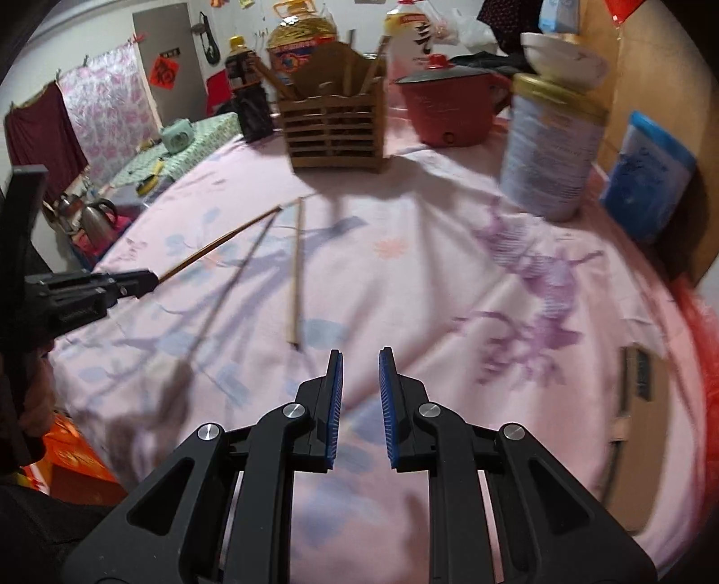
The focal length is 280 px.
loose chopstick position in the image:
column 298, row 270
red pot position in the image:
column 450, row 108
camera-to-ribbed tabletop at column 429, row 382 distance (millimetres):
not in the image
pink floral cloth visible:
yes
